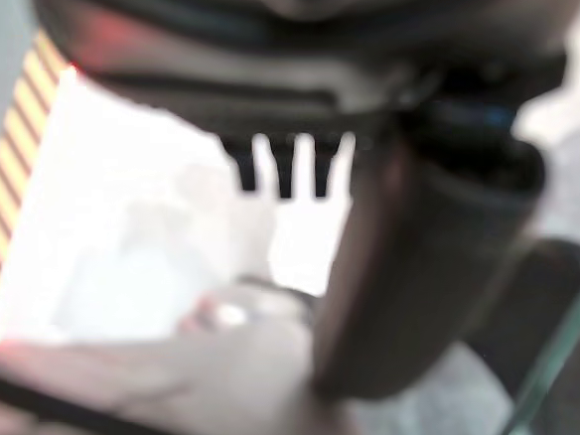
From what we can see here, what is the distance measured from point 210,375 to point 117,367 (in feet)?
0.077

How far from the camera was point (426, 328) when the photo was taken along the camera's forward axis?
0.205 ft

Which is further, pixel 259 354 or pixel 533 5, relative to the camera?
pixel 259 354

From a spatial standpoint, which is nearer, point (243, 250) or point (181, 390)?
point (181, 390)

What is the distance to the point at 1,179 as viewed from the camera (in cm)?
52.2

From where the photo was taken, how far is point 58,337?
1.609 ft

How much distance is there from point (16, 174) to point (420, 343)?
67.3cm

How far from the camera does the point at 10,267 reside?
50.5cm

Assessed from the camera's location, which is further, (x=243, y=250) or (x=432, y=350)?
(x=243, y=250)

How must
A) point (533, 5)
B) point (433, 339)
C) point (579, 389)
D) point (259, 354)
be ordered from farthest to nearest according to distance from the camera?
point (579, 389)
point (259, 354)
point (433, 339)
point (533, 5)

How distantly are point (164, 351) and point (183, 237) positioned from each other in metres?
0.449

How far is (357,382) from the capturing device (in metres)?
0.082

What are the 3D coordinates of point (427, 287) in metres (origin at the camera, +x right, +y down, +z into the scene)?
(0.027, 0.014, 0.056)

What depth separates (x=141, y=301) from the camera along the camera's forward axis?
50.1 centimetres

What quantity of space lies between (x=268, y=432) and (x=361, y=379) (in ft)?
0.089

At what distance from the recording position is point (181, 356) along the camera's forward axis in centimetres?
9.0

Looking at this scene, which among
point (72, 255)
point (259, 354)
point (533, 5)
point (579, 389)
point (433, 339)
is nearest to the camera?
point (533, 5)

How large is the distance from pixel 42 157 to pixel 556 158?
2.986 feet

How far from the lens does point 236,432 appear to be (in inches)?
2.74

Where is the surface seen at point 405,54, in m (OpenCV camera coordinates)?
(0.018, -0.025, 0.045)

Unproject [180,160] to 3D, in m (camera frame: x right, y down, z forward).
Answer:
(-0.187, -0.097, 0.530)

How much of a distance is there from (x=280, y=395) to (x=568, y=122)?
28.88 inches

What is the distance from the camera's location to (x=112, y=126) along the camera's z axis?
0.537 metres
